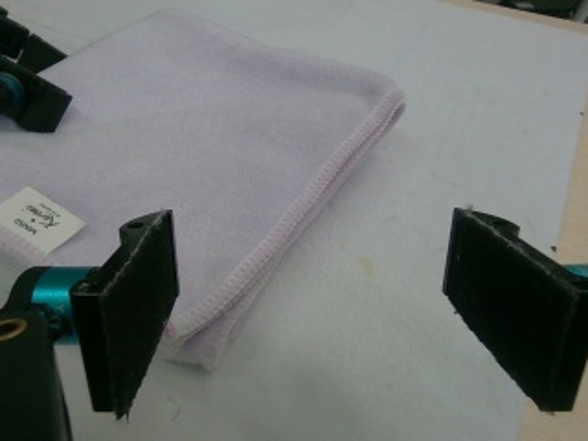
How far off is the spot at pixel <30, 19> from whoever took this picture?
roughly 34 centimetres

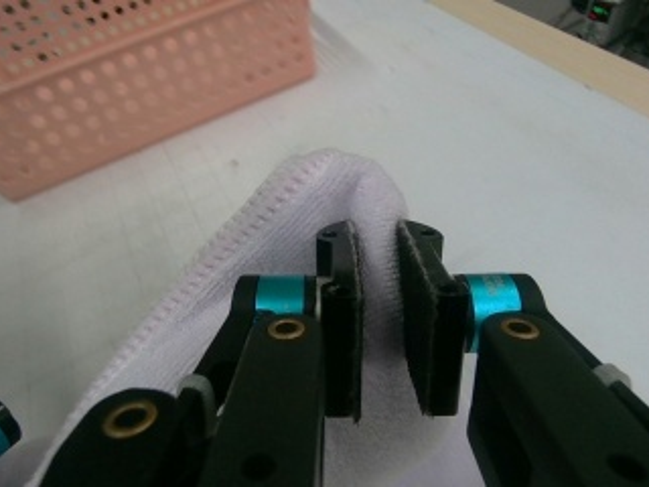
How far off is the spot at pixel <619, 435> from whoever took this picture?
roughly 5 centimetres

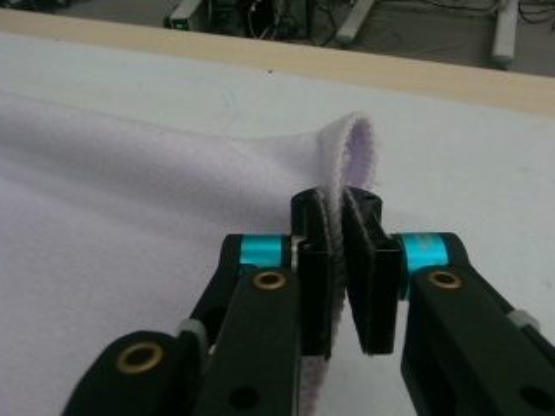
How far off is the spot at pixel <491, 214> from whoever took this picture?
roughly 17 centimetres

